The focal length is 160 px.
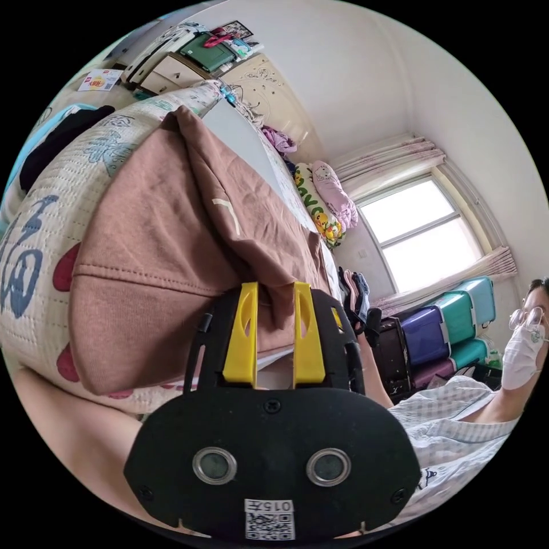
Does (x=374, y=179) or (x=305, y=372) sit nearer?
(x=305, y=372)

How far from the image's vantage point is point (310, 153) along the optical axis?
81.69 inches

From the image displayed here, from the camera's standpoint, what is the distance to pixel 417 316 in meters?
1.039

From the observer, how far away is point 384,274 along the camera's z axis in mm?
1682

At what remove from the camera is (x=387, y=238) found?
190.0 cm

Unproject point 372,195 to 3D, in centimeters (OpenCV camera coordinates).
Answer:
(148.6, -130.5, 203.6)

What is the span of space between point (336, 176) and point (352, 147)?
1.254 m

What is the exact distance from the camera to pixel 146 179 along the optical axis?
0.366 feet

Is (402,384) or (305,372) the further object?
(402,384)

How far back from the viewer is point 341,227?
162.6cm

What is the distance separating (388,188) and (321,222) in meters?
1.632

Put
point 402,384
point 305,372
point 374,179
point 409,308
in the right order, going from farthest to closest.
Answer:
point 374,179
point 409,308
point 402,384
point 305,372

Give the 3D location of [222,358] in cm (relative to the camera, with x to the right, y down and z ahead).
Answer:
(-2.5, 3.7, 6.8)

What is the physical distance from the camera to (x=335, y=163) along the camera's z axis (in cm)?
215.5

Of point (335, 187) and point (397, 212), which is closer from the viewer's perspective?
point (335, 187)

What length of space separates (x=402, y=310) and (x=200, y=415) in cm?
181.9

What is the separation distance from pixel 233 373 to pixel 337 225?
5.731 feet

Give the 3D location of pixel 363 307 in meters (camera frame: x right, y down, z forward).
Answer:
(0.642, 0.205, 1.067)

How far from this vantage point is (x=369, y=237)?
1.852 m

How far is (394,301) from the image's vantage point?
1.405 m

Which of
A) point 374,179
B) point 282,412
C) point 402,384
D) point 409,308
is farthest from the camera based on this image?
point 374,179

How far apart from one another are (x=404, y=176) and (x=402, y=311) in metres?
2.059

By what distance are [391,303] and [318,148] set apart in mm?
2480
